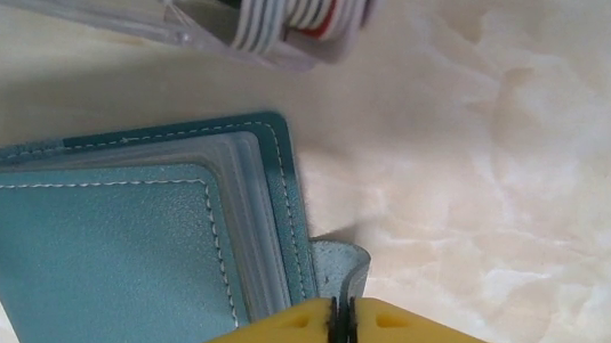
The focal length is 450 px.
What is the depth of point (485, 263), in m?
0.142
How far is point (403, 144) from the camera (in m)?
0.126
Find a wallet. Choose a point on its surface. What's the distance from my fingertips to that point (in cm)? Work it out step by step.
Where the fingertips would meet: pixel (344, 320), depth ≈ 9.3 cm
Wallet: pixel (129, 245), depth ≈ 9.9 cm
Ahead = object depth - fingertip depth = 9.9 - 9.3 = 0.6 cm
Right of the fingertips ≈ -4.7 cm
Down from the fingertips ≈ -1.4 cm
Total distance = √(ahead² + right² + down²) = √(0.6² + (-4.7)² + (-1.4)²) = 4.9 cm
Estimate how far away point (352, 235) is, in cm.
13.4
